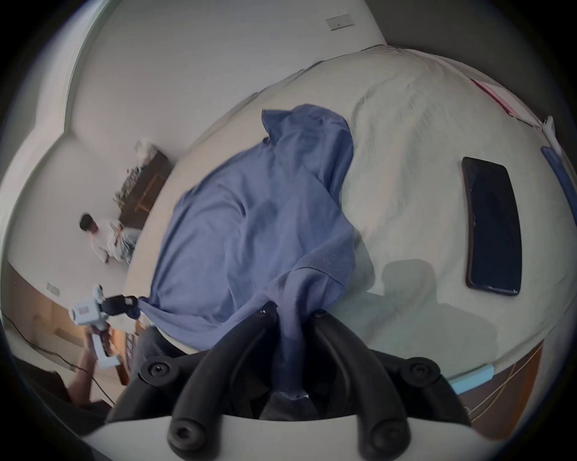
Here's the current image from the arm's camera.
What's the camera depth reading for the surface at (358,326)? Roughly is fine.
Around 13 cm
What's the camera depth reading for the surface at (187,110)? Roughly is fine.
Around 107 cm
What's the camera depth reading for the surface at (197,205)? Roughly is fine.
Around 42 cm
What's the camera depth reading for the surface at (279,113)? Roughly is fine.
Around 35 cm
